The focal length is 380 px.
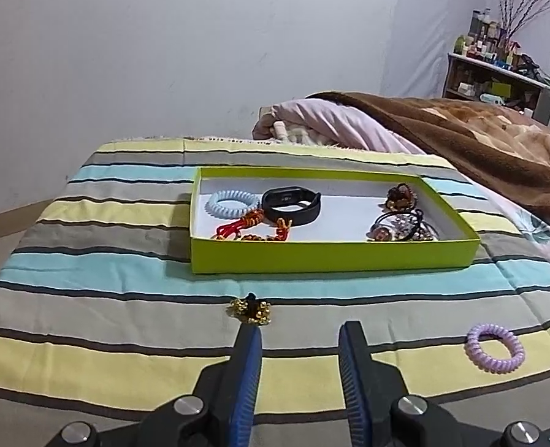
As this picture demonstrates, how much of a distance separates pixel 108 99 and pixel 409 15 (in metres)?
1.679

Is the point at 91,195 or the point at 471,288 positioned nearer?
the point at 471,288

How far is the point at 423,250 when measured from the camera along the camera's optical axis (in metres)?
0.331

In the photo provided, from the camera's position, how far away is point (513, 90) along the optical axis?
209.9cm

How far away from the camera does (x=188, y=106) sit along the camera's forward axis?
1420mm

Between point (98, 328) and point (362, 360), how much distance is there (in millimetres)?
215

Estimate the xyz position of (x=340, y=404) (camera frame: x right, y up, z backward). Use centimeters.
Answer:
(4.0, -11.3, -21.2)

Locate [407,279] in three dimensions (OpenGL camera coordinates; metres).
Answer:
(0.121, -0.051, -0.328)

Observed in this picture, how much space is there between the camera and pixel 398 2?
174.6 centimetres

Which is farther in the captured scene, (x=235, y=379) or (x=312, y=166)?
(x=312, y=166)

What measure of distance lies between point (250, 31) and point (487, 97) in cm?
168.5

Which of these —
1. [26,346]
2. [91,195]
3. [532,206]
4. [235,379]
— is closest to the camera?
[235,379]

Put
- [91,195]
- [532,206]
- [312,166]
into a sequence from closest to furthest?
[91,195], [312,166], [532,206]

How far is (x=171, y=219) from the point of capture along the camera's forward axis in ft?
1.247

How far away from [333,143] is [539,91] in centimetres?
194.8

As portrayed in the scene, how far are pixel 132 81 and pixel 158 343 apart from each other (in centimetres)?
124.2

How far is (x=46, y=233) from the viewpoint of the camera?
1.077ft

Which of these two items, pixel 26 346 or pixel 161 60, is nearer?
pixel 26 346

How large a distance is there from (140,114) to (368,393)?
1.417 metres

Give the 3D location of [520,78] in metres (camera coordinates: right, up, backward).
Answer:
(1.530, 0.935, -1.886)

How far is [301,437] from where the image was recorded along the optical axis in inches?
7.50

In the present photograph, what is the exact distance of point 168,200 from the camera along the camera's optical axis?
41.3 cm

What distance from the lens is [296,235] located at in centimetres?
37.1
